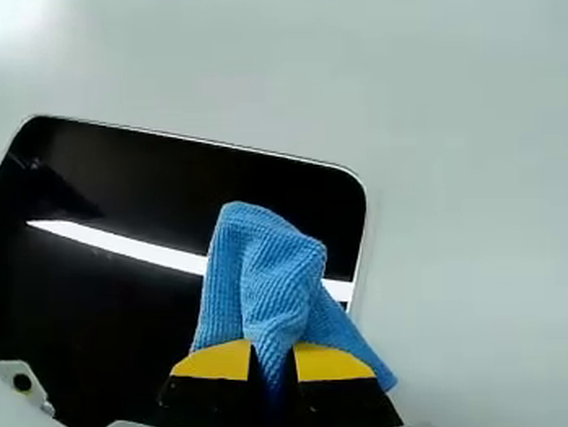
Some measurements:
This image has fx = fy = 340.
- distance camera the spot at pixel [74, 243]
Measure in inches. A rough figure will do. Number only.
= 6
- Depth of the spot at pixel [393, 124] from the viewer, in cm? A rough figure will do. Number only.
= 17
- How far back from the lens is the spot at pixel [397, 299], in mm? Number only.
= 142
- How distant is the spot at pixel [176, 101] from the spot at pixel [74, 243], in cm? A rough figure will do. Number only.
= 10
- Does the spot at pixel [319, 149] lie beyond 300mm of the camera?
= No
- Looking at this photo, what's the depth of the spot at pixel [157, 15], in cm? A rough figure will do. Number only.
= 22
